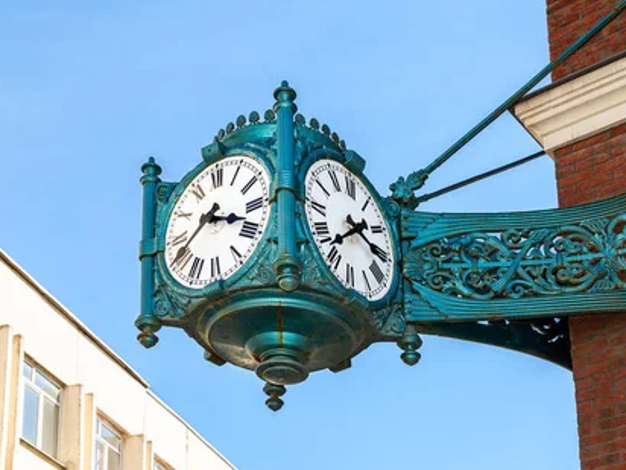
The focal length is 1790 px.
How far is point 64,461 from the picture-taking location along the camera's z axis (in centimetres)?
3228

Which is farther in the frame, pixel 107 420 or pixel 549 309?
pixel 107 420

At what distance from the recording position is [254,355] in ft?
30.3

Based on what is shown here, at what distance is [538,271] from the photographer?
9439 mm

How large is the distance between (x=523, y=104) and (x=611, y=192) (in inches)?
32.8

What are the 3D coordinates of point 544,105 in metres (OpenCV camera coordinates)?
(1.32, -0.74, 10.20)

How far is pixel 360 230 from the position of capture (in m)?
9.30

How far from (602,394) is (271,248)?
192cm

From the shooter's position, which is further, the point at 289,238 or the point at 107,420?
the point at 107,420

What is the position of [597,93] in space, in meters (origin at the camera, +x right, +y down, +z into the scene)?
(1.60, -0.79, 10.02)

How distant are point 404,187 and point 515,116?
0.99 metres

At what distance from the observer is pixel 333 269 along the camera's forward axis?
9.02m

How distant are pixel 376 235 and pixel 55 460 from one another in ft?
77.4

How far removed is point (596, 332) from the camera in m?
9.55

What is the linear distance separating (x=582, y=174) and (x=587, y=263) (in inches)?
30.0

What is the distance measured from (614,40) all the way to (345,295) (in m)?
2.47

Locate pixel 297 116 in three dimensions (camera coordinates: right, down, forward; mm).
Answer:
(-84, -627, 9464)

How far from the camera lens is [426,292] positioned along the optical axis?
30.8 feet

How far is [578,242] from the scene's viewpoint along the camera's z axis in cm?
951

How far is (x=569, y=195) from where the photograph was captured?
9989 mm
